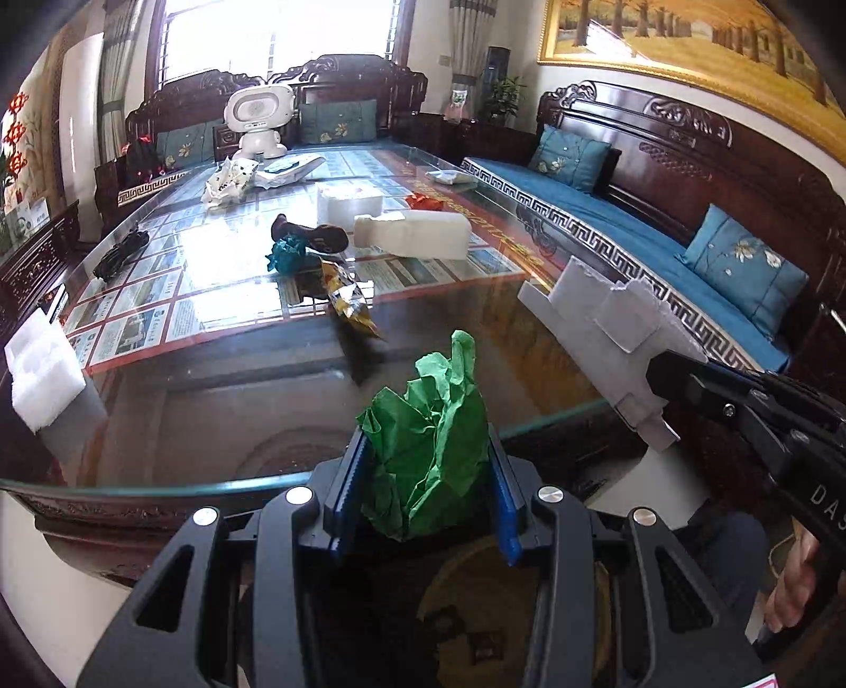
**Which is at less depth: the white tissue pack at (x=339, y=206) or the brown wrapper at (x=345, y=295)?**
the brown wrapper

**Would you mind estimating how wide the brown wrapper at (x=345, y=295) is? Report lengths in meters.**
0.026 meters

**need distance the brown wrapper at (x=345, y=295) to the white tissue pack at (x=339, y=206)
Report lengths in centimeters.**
20.5 centimeters

